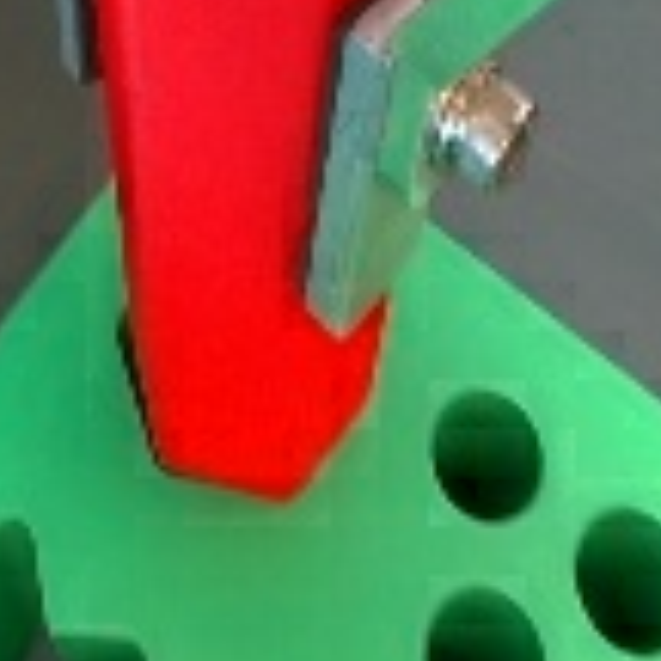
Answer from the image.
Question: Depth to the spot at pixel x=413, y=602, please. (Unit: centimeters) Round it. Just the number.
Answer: 19

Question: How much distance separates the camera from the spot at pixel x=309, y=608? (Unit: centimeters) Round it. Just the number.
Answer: 18

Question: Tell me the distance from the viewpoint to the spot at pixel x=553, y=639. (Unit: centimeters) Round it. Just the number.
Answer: 19

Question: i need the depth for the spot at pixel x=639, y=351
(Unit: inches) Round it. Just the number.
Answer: 11

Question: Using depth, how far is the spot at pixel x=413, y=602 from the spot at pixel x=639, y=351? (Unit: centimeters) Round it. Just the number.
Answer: 11

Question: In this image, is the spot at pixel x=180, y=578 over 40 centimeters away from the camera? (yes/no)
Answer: No

